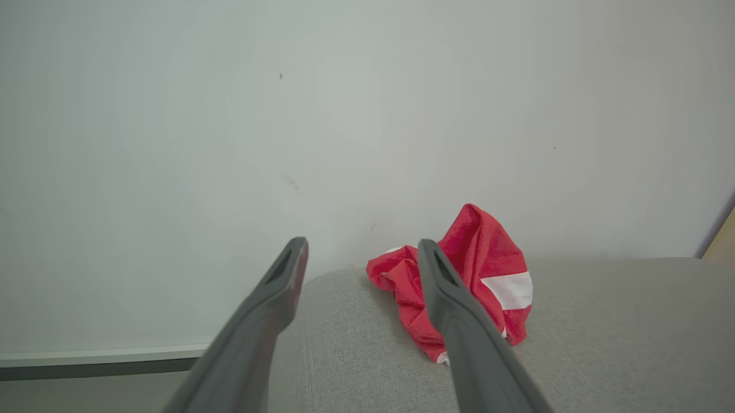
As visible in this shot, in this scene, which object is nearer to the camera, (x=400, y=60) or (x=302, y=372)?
(x=302, y=372)

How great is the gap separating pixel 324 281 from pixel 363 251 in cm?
18.0

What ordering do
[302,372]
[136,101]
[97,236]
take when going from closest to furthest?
[302,372] → [136,101] → [97,236]

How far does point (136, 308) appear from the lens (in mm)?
511

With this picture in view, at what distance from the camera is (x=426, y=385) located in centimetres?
25.1

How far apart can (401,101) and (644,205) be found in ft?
2.553

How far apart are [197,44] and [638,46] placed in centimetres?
78.6

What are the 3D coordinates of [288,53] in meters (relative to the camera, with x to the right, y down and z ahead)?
(-0.111, -0.254, 0.394)

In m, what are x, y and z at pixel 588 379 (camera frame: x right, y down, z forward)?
(0.221, 0.149, 0.264)

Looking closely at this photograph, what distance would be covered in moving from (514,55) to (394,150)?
26.2 centimetres

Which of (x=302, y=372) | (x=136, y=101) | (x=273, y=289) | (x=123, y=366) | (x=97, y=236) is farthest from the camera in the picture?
(x=123, y=366)

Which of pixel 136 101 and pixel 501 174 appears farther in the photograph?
pixel 501 174

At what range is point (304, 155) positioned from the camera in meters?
0.463

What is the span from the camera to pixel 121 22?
1.091 feet

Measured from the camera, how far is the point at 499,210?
0.615 meters

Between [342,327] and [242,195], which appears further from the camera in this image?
[242,195]

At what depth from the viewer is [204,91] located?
0.390m

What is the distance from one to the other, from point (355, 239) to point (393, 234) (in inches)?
3.17

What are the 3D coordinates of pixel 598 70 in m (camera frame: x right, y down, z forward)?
(0.451, -0.309, 0.513)

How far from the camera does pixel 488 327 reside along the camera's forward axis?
0.068 m

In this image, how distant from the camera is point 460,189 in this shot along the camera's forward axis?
1.860 ft

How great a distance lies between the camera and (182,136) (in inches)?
16.05

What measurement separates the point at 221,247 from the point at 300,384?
12.52 inches
